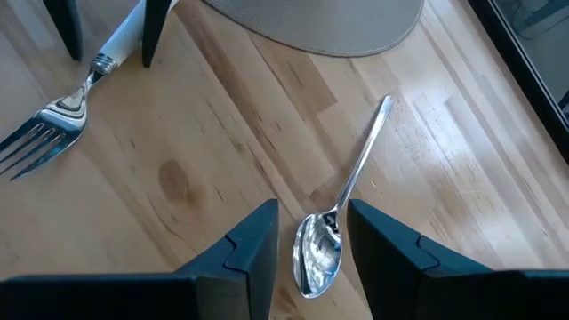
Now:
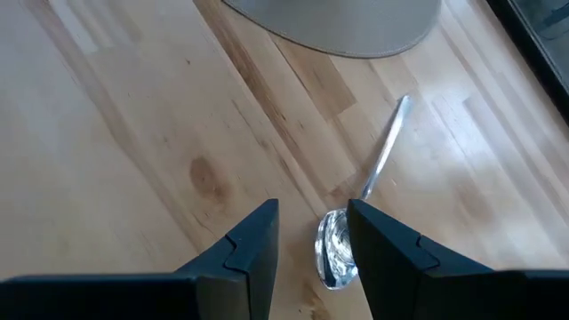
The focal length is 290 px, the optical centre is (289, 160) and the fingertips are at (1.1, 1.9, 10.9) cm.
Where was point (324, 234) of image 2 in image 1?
[301, 241]
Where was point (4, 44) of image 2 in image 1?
out of view
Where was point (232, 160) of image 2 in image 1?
[205, 163]
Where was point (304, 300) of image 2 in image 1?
[280, 308]
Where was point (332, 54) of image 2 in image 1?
[311, 53]
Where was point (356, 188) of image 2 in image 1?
[335, 191]
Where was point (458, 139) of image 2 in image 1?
[438, 139]
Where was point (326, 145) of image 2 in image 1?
[305, 146]
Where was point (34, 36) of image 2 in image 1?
out of view
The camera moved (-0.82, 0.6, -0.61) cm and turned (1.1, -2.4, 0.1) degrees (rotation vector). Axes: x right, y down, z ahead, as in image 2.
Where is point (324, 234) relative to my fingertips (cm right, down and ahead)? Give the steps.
Same point in image 1: (301, 241)
Lens distortion: small, but the shift is too small to rely on once the turn is undone
Depth ≈ 20.3 cm
Right of the camera = (x − centre x) × depth ÷ focal length = (324 − 289) × 20.3 ÷ 290 = 2.5 cm
Down from the camera = (y − centre y) × depth ÷ focal length = (234 − 160) × 20.3 ÷ 290 = 5.2 cm
Offset = (right, down, depth) − fingertips = (2.5, 5.2, 20.3) − (1.1, 1.9, 10.9) = (1.4, 3.3, 9.4) cm
Between the fingers? no
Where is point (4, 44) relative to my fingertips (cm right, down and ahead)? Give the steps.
Same point in image 1: out of view, so can't triangulate
Depth ≈ 16.7 cm
Right of the camera = (x − centre x) × depth ÷ focal length = (4 − 289) × 16.7 ÷ 290 = -16.4 cm
Down from the camera = (y − centre y) × depth ÷ focal length = (44 − 160) × 16.7 ÷ 290 = -6.7 cm
Offset = (right, down, depth) − fingertips = (-16.4, -6.7, 16.7) − (1.1, 1.9, 10.9) = (-17.5, -8.6, 5.8) cm
Between the fingers? no
